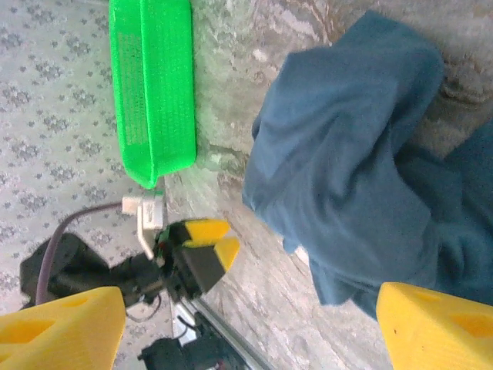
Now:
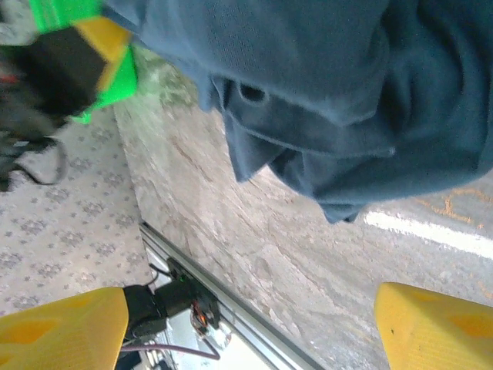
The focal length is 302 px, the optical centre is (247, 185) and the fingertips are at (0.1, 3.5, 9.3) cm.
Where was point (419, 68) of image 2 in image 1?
[468, 239]
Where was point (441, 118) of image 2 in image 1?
[490, 276]
